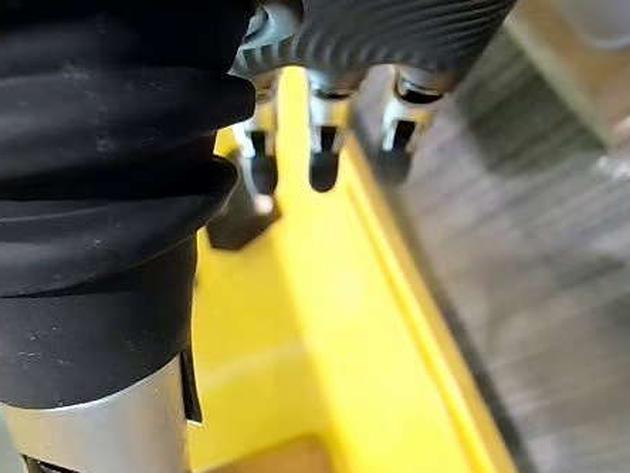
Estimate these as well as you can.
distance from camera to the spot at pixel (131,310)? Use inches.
Roughly 2.4 inches.
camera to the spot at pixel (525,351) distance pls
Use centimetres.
Roughly 55.6 centimetres.
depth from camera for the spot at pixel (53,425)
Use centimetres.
Roughly 6.5 centimetres.
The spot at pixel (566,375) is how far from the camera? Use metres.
Roughly 0.531 metres.
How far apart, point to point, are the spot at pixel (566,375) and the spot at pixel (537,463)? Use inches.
Roughly 4.4 inches.
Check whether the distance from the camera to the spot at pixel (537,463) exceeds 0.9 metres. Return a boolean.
False
